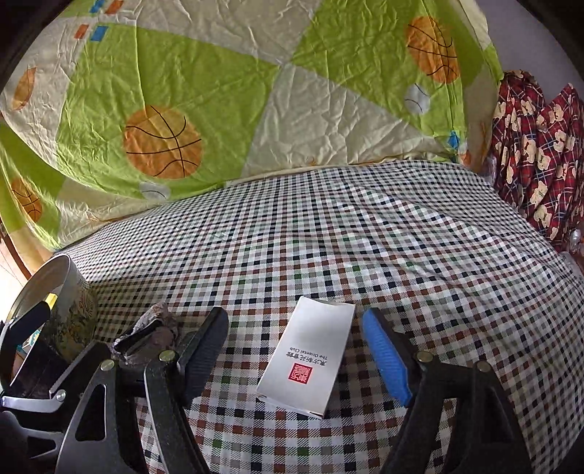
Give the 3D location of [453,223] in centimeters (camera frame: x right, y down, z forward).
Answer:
(19.6, -3.5, 22.6)

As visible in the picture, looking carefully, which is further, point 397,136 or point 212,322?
point 397,136

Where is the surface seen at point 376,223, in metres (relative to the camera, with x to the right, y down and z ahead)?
(0.097, -0.033, 0.252)

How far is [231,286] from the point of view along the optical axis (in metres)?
0.207

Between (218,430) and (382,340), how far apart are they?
118mm

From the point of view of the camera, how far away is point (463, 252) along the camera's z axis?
19.1 centimetres

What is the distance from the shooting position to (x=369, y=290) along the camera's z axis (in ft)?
0.591

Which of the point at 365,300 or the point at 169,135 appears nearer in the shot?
the point at 365,300

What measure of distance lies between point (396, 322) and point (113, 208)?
1.857ft

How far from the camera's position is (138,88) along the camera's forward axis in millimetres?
232

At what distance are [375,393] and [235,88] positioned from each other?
1.353 ft

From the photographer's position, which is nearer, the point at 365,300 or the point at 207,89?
the point at 365,300

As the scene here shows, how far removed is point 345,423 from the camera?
0.102 metres

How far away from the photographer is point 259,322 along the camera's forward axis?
0.171 m

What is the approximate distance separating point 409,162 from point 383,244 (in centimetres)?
24.6

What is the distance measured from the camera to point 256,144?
35.2 centimetres

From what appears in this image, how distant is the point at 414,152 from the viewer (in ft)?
1.214

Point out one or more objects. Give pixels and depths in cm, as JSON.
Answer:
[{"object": "flat white box", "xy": [310, 357], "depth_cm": 11.8}]
